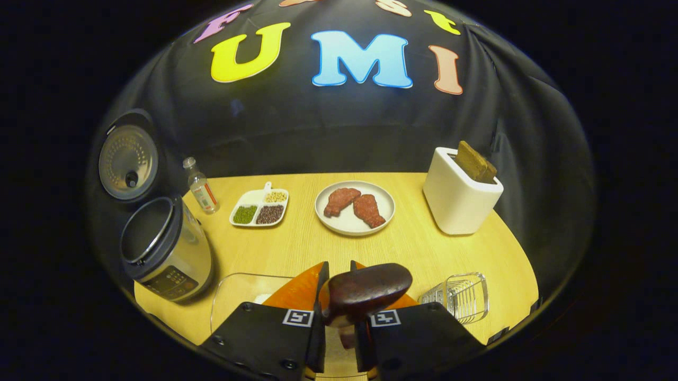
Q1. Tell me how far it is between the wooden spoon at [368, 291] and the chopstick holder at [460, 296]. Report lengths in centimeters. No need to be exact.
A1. ~30 cm

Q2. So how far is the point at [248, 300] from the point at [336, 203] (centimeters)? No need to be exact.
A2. My estimate is 32 cm.

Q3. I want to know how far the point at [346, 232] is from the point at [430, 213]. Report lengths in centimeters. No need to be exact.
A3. Looks like 24 cm.

